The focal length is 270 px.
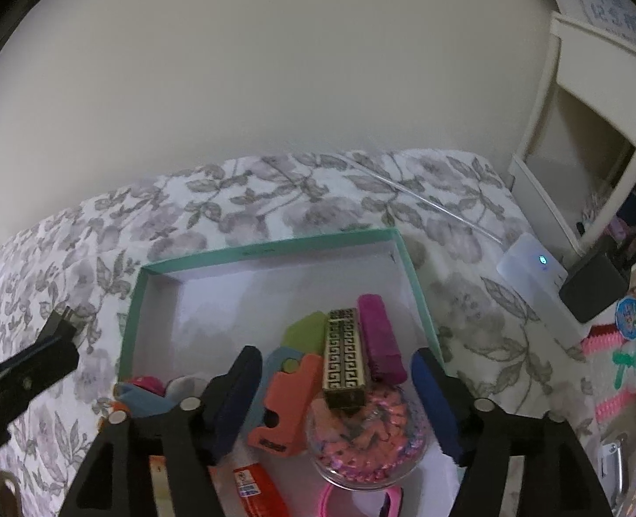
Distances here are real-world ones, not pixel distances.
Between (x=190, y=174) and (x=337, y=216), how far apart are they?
22.8 centimetres

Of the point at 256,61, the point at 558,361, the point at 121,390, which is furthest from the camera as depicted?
the point at 256,61

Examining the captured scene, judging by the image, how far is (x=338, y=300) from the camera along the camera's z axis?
0.205m

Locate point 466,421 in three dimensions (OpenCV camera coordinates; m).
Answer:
(0.042, 0.047, 0.059)

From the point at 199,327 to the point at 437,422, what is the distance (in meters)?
0.186

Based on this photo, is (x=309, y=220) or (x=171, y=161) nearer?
(x=309, y=220)

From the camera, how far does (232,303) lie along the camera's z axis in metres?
0.210

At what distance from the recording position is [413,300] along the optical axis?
187mm

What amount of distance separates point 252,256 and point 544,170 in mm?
512

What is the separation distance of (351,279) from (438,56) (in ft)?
0.993

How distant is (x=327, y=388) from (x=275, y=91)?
0.327 meters

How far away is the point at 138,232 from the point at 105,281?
72mm

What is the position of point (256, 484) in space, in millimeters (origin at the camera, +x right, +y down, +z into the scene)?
(-38, 128, 112)

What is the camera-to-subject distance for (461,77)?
0.262 meters

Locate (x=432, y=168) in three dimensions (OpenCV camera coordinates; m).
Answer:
(0.143, -0.117, 0.310)

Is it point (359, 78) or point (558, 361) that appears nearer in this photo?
point (558, 361)

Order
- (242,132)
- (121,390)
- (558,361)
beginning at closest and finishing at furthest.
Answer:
(121,390) → (558,361) → (242,132)

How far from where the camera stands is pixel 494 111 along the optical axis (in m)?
0.291

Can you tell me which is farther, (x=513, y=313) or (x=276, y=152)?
(x=276, y=152)

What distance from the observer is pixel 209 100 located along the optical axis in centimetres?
29.1

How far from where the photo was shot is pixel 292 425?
131 mm

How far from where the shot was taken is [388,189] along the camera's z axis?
0.285 meters

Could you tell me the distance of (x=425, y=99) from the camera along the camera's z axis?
0.964 ft
